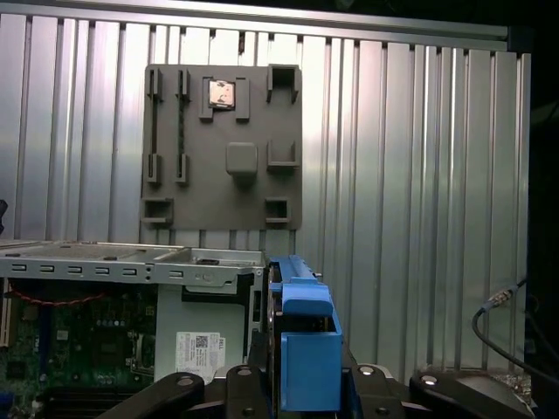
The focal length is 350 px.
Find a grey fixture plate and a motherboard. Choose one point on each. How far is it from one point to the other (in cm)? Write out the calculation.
Grey fixture plate: pixel (214, 182), depth ~ 45.3 cm
Motherboard: pixel (86, 340), depth ~ 42.8 cm
Offset in the image plane ~ 25.4 cm
Depth offset = 45.3 - 42.8 = 2.5 cm
Total distance = sqrt(offset in the image plane**2 + depth offset**2) = sqrt(25.4**2 + 2.5**2) = 25.5 cm
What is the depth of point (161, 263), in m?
0.289
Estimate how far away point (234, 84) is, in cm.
45.5
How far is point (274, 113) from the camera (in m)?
0.462
